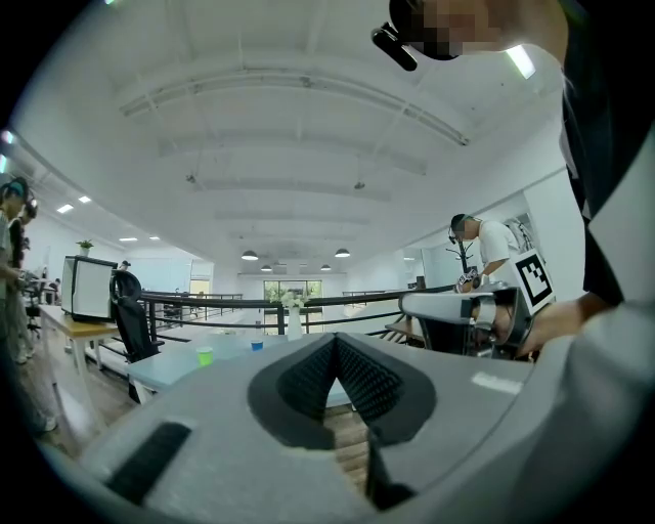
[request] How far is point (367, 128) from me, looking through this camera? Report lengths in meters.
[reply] The depth is 2.150 m.
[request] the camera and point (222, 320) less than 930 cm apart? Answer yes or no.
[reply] Yes
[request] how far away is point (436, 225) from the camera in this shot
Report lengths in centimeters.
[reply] It's about 293.7 cm away.
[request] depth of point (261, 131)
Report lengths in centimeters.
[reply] 204.9 cm or so.
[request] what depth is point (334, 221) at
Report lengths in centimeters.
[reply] About 536.5 cm.
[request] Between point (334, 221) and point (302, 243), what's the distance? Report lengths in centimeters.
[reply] The distance is about 185.0 cm.
